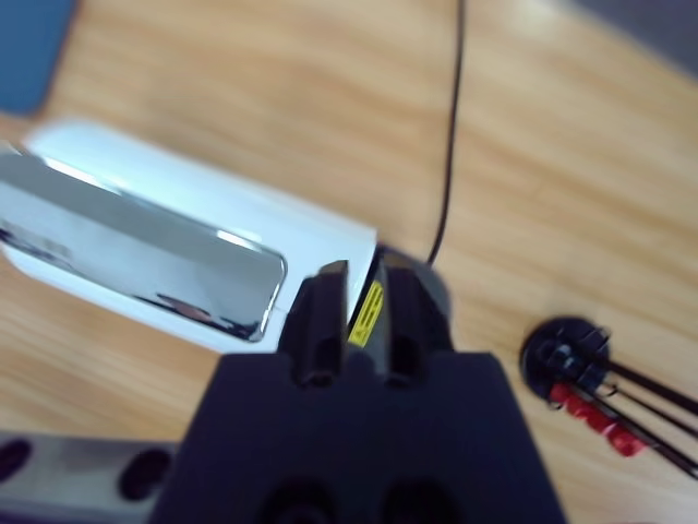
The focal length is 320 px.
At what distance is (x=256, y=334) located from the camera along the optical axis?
173mm

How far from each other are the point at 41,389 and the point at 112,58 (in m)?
0.41

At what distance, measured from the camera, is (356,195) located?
375 millimetres

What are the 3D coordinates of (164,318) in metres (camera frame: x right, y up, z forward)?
(-0.106, -0.022, 0.176)

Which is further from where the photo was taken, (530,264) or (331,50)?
(530,264)

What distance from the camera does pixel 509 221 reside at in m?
0.38

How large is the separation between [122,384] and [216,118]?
1.121ft

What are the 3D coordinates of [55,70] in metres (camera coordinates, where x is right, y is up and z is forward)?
(-0.346, 0.236, 0.353)

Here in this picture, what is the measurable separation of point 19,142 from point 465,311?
0.57 m

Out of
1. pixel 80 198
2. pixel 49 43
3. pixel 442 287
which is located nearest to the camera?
pixel 80 198

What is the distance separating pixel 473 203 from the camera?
37.8cm

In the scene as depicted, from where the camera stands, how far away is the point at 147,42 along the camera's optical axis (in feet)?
1.15

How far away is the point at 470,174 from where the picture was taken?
0.37 metres

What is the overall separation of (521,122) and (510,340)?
254mm

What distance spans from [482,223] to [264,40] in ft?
1.04

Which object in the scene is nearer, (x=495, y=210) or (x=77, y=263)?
(x=77, y=263)

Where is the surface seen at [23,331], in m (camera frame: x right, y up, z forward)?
(-0.417, -0.067, 0.391)

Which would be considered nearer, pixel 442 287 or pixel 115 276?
pixel 115 276

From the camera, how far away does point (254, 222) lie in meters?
0.17

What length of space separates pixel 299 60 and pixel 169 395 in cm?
42.4

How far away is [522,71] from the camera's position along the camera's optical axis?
1.171 feet

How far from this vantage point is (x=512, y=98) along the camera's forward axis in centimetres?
36.1

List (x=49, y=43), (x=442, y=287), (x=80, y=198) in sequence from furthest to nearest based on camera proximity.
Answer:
(x=49, y=43) > (x=442, y=287) > (x=80, y=198)
